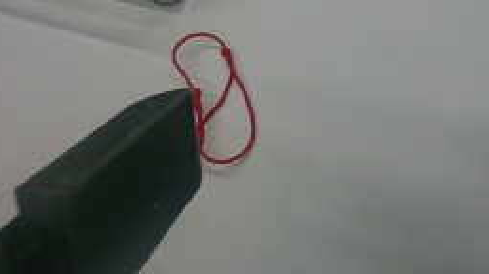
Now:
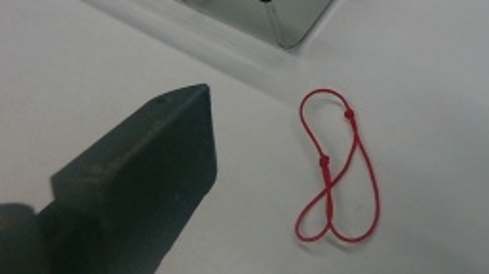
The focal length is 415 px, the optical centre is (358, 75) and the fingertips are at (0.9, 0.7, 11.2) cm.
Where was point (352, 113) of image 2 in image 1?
[229, 51]
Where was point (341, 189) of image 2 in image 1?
[216, 119]
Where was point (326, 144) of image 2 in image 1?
[201, 82]
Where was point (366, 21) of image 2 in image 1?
out of view
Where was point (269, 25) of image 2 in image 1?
out of view
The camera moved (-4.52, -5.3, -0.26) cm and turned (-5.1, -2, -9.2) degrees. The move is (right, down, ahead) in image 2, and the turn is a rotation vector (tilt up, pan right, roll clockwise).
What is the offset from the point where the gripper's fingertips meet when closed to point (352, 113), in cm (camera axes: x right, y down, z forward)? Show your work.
Match in image 1: (229, 51)
Lens distortion: small
With the camera's turn undone = (229, 51) rotated by (5.1, 2, 9.2) degrees = (252, -5)
Parallax in y = -5 - 113 = -118 px
Pixels from centre = -5 - 75 = -80 px
Depth = (focal length × move down - pixels from centre × move ahead) / parallax = (415 × (-5.3) - (-80) × (-0.26)) / (-118) = (-2199.5 - 20.8) / (-118) = -2220.3 / (-118) = 18.8 cm
Right of the camera = (x - centre x) × depth / focal length = (352 - 358) × 18.8 / 415 = -0.3 cm
Down from the camera = (y - centre y) × depth / focal length = (113 - 75) × 18.8 / 415 = 1.7 cm
From the fingertips = (right, down, depth) - fingertips = (-0.3, 1.7, 18.8) - (0.9, 0.7, 11.2) = (-1.2, 1.0, 7.6) cm
Between the fingers? no
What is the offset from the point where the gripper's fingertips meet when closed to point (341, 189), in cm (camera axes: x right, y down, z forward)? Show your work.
Match in image 1: (216, 119)
Lens distortion: small
With the camera's turn undone = (216, 119) rotated by (5.1, 2, 9.2) degrees = (230, 60)
Parallax in y = 60 - 189 = -129 px
Pixels from centre = 60 - 75 = -15 px
Depth = (focal length × move down - pixels from centre × move ahead) / parallax = (415 × (-5.3) - (-15) × (-0.26)) / (-129) = (-2199.5 - 3.9) / (-129) = -2203.4 / (-129) = 17.1 cm
Right of the camera = (x - centre x) × depth / focal length = (341 - 358) × 17.1 / 415 = -0.7 cm
Down from the camera = (y - centre y) × depth / focal length = (189 - 75) × 17.1 / 415 = 4.7 cm
From the fingertips = (right, down, depth) - fingertips = (-0.7, 4.7, 17.1) - (0.9, 0.7, 11.2) = (-1.6, 4.0, 5.9) cm
Between the fingers? no
